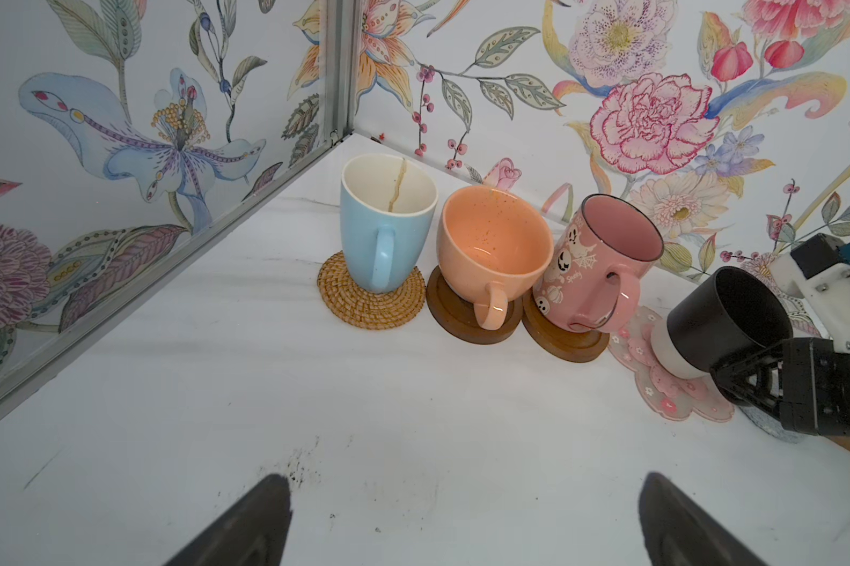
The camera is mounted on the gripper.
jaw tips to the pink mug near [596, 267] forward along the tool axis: 24 centimetres
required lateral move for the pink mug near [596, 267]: Right
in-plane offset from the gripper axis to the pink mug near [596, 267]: 13 centimetres right, then 4 centimetres down
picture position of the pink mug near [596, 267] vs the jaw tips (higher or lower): Higher
